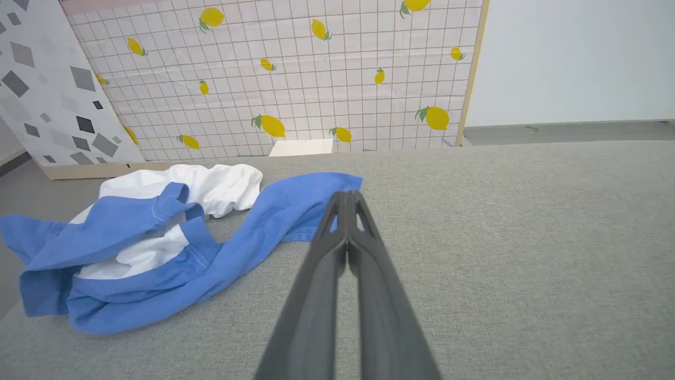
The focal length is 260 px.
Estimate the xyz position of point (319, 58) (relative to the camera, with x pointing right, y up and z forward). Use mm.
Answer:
(-52, 377, 790)

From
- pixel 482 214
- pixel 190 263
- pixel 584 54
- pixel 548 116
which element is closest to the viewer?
pixel 190 263

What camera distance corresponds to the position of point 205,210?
299 millimetres

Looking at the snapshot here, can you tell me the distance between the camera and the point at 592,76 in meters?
0.961

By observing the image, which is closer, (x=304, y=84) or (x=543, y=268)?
(x=543, y=268)

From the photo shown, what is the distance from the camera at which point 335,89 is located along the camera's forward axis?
2.777 feet

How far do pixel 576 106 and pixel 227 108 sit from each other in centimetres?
139.1

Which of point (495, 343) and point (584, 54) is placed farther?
point (584, 54)

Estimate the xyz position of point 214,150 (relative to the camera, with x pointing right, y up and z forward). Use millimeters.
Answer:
(-475, 117, 996)

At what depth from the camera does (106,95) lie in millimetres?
869

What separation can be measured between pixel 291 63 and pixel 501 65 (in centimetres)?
78.4

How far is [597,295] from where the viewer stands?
205 millimetres

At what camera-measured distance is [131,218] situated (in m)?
0.219

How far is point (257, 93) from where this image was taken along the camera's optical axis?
86.1cm

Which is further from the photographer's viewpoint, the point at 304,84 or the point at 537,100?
the point at 537,100

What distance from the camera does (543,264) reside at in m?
0.232

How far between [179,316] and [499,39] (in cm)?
117.7

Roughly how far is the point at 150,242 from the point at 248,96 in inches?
29.27

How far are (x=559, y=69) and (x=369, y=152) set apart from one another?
102.3 centimetres

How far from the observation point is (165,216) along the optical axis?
0.225 meters

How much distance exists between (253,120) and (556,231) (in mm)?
881

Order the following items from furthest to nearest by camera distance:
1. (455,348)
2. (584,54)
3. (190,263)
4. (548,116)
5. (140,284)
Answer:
1. (548,116)
2. (584,54)
3. (190,263)
4. (140,284)
5. (455,348)

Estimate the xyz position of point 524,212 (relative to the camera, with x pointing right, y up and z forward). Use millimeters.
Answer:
(212, -36, 286)
